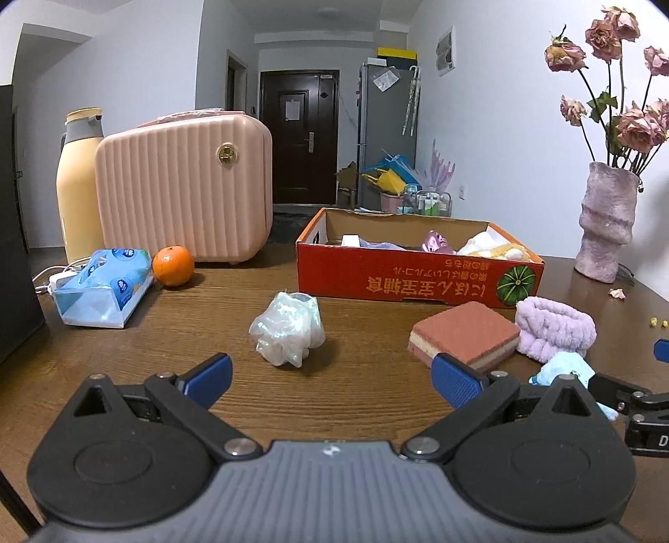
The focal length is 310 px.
Operator: If I flick the lilac fluffy headband at pixel (554, 328) sideways toward whichever left-or-right border of the image is closest, does it go right or left?
Robot: Right
Operator: If the red-topped sponge at pixel (465, 334) is handed over to where the tissue pack at pixel (105, 286) sits, which way does it travel in the image, left or right?
Robot: Left
Operator: If motion from the lilac fluffy headband at pixel (554, 328)'s position to the cream bottle at pixel (80, 184)'s position continued one more equal step, would it end up to the left or right of the cream bottle at pixel (80, 184)?
Robot: Left
Operator: Would it be correct to say the cream bottle at pixel (80, 184) sits farther from the lens than the lilac fluffy headband at pixel (554, 328)?
Robot: Yes
Operator: If someone pokes the right side of the red-topped sponge at pixel (465, 334) from the camera's perspective, does it slide farther or closer with respect to the tissue pack at pixel (105, 286)?
Robot: Closer
